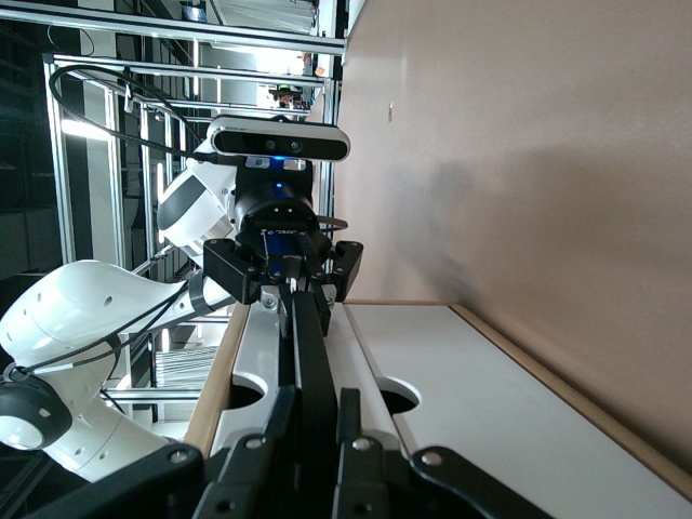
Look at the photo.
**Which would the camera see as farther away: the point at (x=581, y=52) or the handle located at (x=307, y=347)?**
The point at (x=581, y=52)

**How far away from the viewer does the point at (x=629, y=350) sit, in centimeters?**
19.4 cm

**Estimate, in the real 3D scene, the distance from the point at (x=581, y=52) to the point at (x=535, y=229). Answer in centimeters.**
10.4 cm

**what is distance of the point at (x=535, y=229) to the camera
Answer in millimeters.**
271 mm

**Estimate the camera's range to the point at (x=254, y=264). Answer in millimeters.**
287 mm

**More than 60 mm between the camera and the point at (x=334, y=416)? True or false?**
True

